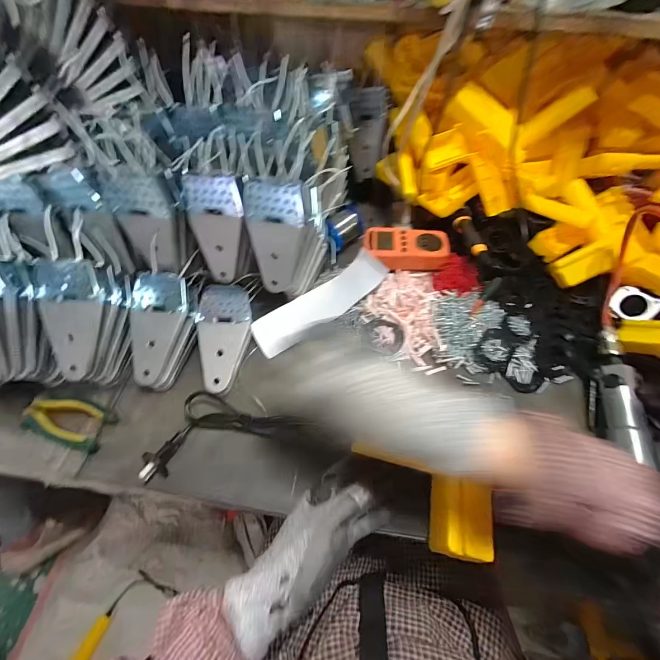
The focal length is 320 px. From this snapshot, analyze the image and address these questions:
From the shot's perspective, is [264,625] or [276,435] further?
[276,435]

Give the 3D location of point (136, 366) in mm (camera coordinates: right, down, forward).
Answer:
(-240, 45, 398)

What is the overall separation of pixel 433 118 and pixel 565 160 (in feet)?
0.752

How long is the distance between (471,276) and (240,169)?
1.239ft

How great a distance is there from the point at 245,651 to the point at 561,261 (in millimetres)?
582

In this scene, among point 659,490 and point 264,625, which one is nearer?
point 659,490

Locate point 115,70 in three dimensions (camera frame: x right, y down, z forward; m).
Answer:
(-0.284, -0.343, 0.425)

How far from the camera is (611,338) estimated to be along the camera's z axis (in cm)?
42.0

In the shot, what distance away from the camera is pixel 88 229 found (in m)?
0.382

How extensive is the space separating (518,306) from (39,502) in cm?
125.0

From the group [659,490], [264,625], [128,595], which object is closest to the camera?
[659,490]

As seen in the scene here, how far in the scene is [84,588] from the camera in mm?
899

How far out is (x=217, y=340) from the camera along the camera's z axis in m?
0.424

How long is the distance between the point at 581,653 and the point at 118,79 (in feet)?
4.973

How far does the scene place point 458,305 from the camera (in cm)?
47.7

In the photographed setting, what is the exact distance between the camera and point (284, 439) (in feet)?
1.247

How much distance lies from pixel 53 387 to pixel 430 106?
724 mm

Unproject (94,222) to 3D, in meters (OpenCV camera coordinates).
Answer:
(-0.278, -0.126, 0.378)

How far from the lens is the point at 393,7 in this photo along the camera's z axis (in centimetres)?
39.0

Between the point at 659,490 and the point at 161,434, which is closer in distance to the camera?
the point at 659,490

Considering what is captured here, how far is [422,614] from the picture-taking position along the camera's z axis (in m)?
0.424

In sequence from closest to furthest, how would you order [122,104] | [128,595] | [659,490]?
[659,490]
[122,104]
[128,595]

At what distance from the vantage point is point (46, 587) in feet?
2.934
